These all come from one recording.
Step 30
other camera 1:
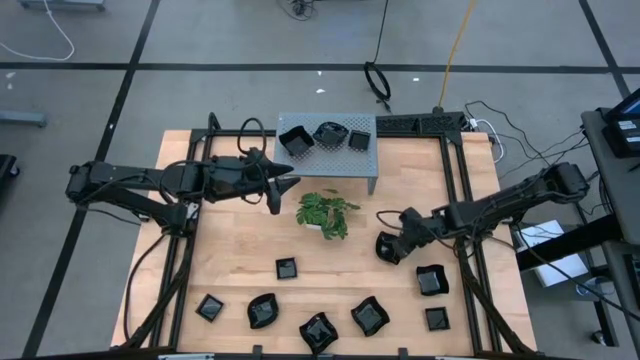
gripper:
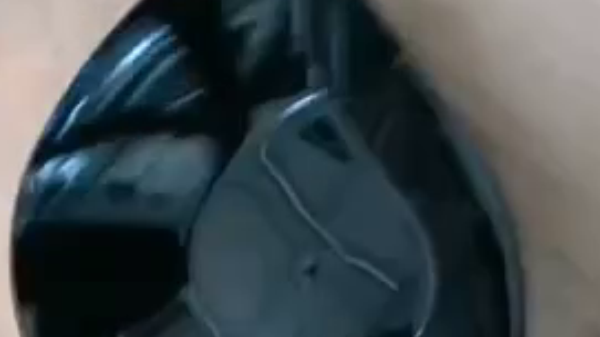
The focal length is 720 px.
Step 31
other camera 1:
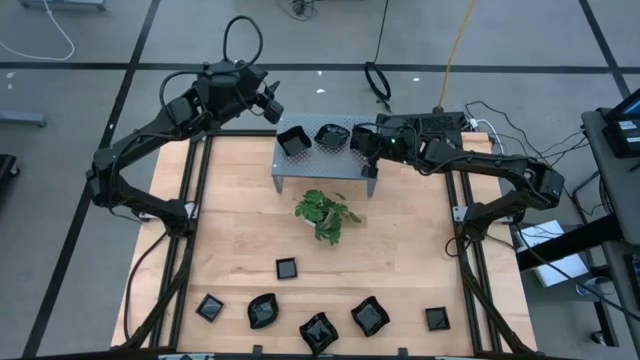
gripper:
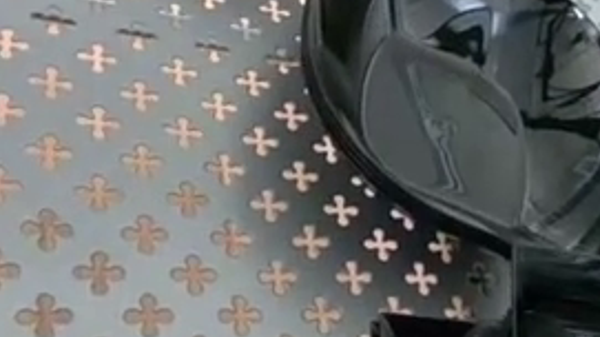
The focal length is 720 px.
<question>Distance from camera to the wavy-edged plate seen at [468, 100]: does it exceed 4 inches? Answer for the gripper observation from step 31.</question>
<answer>yes</answer>
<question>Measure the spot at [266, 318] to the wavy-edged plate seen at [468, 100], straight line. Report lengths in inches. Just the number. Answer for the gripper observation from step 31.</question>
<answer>2.5</answer>
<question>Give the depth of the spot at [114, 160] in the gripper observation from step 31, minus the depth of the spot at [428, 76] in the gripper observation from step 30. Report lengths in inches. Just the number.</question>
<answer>1.1</answer>
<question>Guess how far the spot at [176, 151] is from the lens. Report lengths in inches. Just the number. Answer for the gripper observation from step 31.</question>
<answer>5.9</answer>
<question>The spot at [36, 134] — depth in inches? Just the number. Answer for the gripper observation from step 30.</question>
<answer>6.5</answer>
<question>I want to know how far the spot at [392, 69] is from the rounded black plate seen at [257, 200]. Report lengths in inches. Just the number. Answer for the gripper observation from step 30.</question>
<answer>1.2</answer>
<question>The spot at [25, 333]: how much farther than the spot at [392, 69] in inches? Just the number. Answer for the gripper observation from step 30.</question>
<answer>1.2</answer>
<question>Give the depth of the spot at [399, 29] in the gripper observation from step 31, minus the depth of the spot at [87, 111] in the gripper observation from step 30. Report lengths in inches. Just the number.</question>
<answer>1.1</answer>
